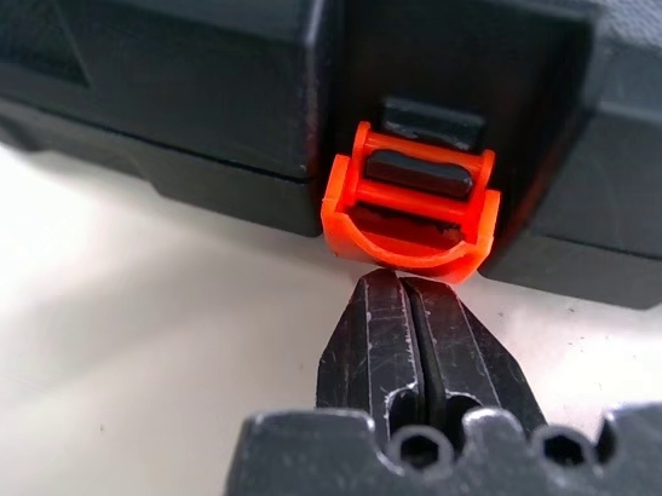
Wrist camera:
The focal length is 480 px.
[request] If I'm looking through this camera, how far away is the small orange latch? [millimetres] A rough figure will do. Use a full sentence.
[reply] The distance from the camera to the small orange latch is 84 millimeters.
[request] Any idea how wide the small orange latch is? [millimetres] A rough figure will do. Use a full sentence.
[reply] The true width of the small orange latch is 26 millimeters.
